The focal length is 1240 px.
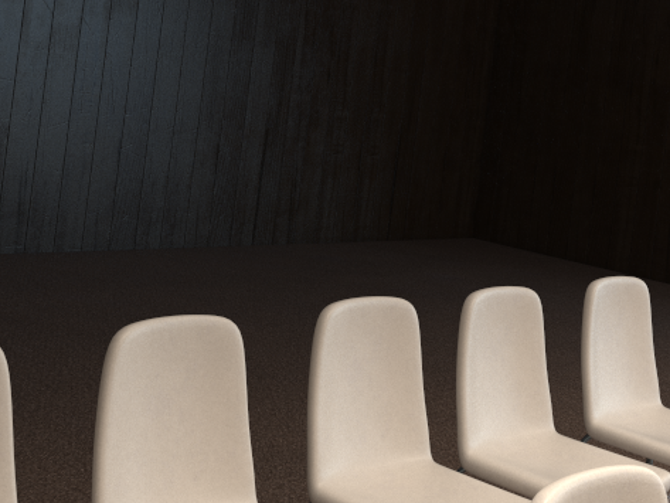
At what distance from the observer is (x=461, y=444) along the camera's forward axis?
3.51m

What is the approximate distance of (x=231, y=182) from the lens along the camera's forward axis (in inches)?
373

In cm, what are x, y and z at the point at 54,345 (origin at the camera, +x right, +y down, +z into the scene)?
(-132, 42, 615)

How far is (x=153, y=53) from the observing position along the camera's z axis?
28.8 feet

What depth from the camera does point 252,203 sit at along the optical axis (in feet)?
31.7

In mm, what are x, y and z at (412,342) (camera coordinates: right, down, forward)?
(211, 237, 3395)

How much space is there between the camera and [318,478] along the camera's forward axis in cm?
314

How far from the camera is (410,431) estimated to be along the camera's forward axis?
3400mm

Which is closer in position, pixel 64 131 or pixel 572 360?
pixel 572 360

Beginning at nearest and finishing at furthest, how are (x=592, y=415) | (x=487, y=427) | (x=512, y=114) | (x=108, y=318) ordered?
(x=487, y=427), (x=592, y=415), (x=108, y=318), (x=512, y=114)

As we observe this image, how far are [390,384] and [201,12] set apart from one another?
6077 mm

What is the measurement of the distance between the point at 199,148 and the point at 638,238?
3.73 metres

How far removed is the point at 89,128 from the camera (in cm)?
855

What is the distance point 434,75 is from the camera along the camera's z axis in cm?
1081

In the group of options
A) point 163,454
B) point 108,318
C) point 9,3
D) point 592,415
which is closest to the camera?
point 163,454

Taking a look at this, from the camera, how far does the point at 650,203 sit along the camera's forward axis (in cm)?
1017

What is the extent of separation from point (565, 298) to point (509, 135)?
269 centimetres

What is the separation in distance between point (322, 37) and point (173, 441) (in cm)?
726

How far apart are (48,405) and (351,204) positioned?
546cm

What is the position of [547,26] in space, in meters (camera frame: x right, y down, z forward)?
(1.90, -2.00, 10.86)

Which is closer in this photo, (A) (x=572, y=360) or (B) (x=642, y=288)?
(B) (x=642, y=288)

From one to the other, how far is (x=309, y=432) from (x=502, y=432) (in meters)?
0.76

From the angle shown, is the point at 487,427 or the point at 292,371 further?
the point at 292,371
